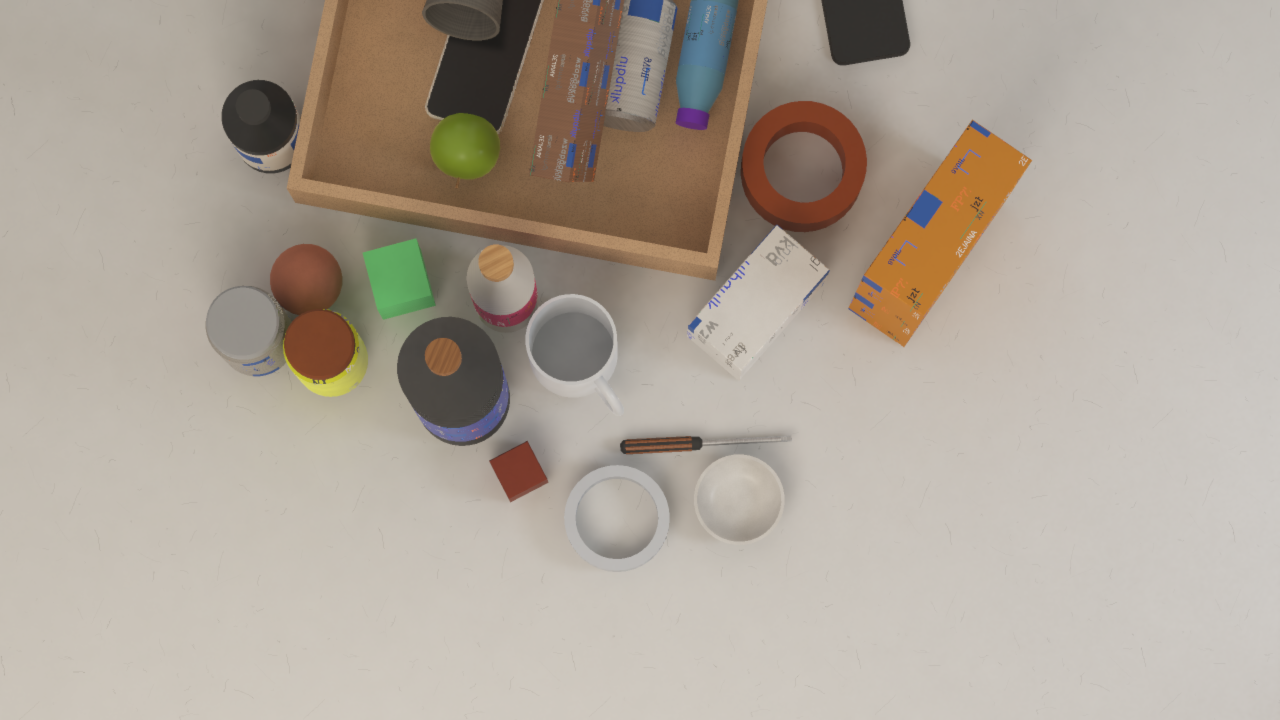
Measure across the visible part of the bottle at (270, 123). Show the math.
Actual span ≈ 6.4 cm
Opposite edges: (232, 142), (296, 111)
Span in the image = √((296 − 232)² + (142 − 111)²) = 71 px
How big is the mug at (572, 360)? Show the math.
Actual span ≈ 9.5 cm
Opposite edges: (567, 294), (576, 397)
Span in the image = √((576 − 567)² + (397 − 294)²) = 103 px
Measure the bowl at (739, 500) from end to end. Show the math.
Actual span ≈ 8.2 cm
Opposite edges: (739, 455), (739, 544)
Span in the image = 544 − 455 = 89 px
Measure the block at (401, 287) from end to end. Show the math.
Actual span ≈ 6.5 cm
Opposite edges: (390, 245), (408, 312)
Span in the image = √((408 − 390)² + (312 − 245)²) = 69 px
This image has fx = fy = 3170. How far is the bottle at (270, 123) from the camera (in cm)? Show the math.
Depth = focal length × actual span ÷ span in the image = 3170 × 6.4 ÷ 71 = 285.7 cm
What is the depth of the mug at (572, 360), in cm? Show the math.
Depth = focal length × actual span ÷ span in the image = 3170 × 9.5 ÷ 103 = 292.4 cm
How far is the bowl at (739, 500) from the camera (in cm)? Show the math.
Depth = focal length × actual span ÷ span in the image = 3170 × 8.2 ÷ 89 = 292.1 cm
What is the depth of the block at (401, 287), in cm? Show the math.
Depth = focal length × actual span ÷ span in the image = 3170 × 6.5 ÷ 69 = 298.6 cm
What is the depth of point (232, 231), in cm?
296.1
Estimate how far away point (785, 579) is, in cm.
292.1
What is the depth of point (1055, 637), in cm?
291.4
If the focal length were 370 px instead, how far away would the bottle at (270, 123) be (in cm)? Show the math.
Depth = focal length × actual span ÷ span in the image = 370 × 6.4 ÷ 71 = 33.4 cm
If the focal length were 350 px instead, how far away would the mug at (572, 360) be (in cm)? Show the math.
Depth = focal length × actual span ÷ span in the image = 350 × 9.5 ÷ 103 = 32.3 cm
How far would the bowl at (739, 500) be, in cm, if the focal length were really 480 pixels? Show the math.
Depth = focal length × actual span ÷ span in the image = 480 × 8.2 ÷ 89 = 44.2 cm
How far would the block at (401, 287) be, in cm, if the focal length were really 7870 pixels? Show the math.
Depth = focal length × actual span ÷ span in the image = 7870 × 6.5 ÷ 69 = 741.4 cm
